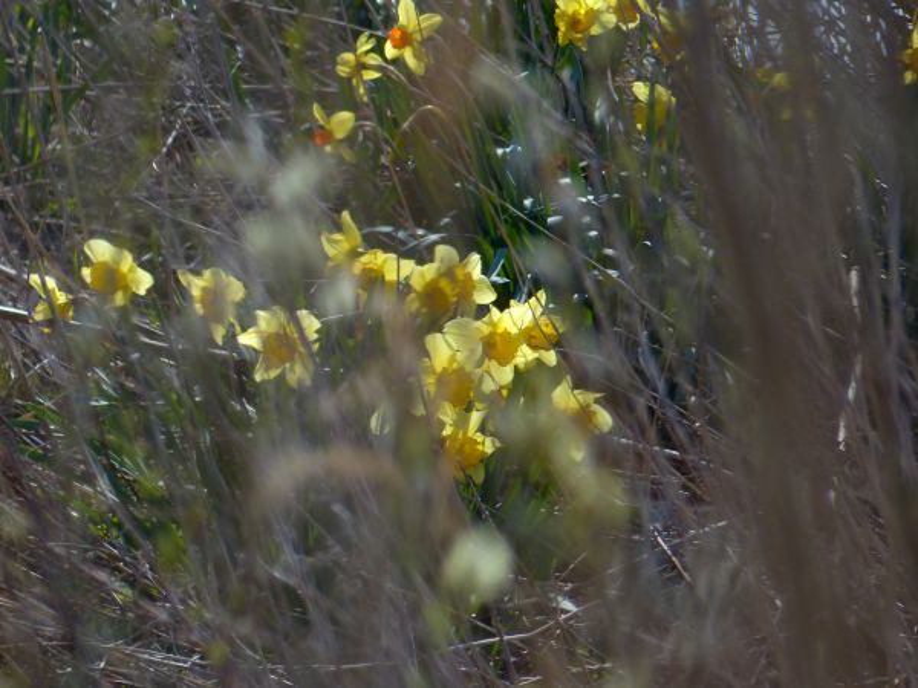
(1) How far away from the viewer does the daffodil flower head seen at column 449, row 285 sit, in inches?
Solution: Approximately 73.8 in.
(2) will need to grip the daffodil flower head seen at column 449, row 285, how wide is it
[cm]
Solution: Approximately 7.5 cm.
